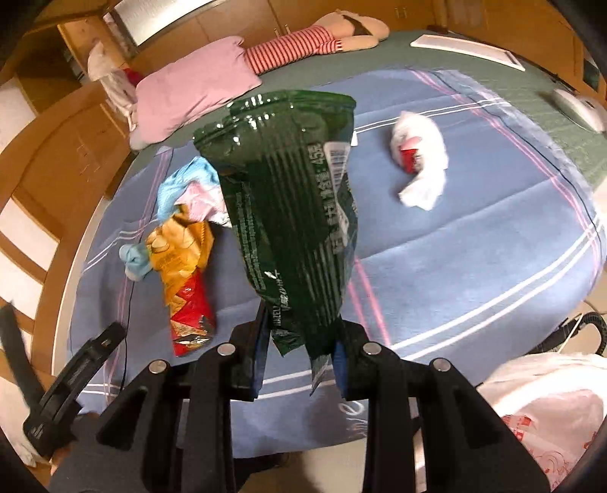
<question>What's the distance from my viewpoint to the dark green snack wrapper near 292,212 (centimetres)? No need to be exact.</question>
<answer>It's 6 cm away.</answer>
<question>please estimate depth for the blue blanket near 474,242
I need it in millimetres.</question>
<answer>Roughly 182 mm from the viewpoint.</answer>
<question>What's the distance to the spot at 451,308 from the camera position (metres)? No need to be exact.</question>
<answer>Close to 0.16 m.</answer>
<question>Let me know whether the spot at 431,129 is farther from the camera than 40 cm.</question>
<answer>No</answer>
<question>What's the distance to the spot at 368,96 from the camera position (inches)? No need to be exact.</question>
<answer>I'd estimate 15 in.</answer>
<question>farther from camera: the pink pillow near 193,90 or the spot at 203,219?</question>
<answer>That's the pink pillow near 193,90.</answer>
